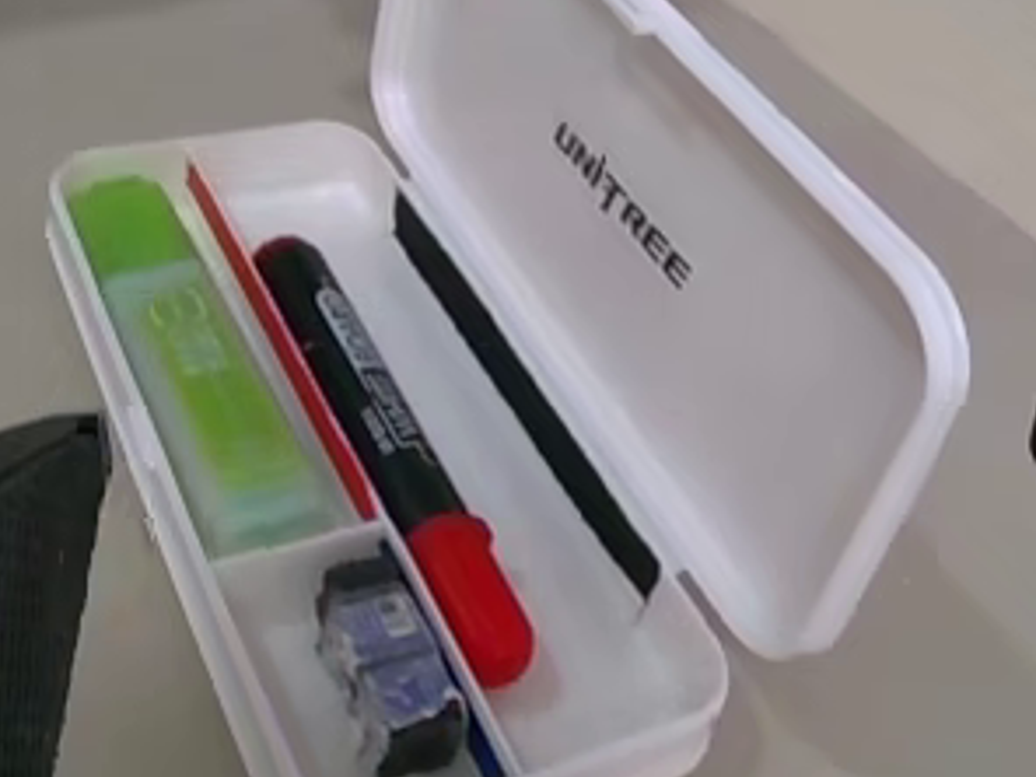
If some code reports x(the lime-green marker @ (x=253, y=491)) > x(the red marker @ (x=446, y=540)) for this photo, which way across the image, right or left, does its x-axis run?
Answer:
left
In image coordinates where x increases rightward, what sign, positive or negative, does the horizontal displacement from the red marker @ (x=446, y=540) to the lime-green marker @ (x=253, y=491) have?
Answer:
negative
